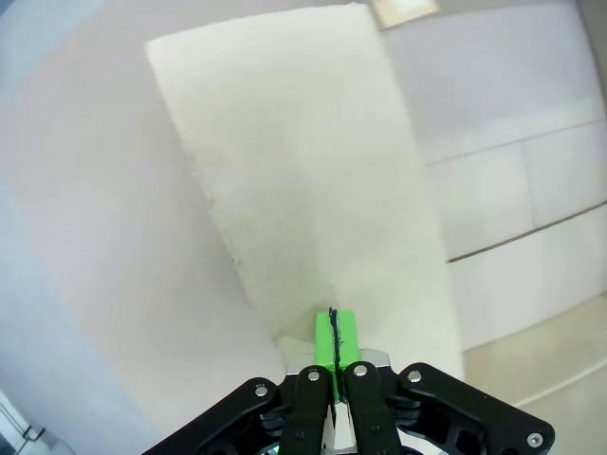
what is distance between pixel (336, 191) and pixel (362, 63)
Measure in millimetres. 71mm
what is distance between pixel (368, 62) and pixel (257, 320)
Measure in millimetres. 285mm
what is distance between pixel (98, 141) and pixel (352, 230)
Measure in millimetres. 295mm
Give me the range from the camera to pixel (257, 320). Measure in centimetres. 36.4cm
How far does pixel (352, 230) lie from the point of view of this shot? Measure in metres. 0.183m
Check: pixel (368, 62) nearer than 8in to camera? yep
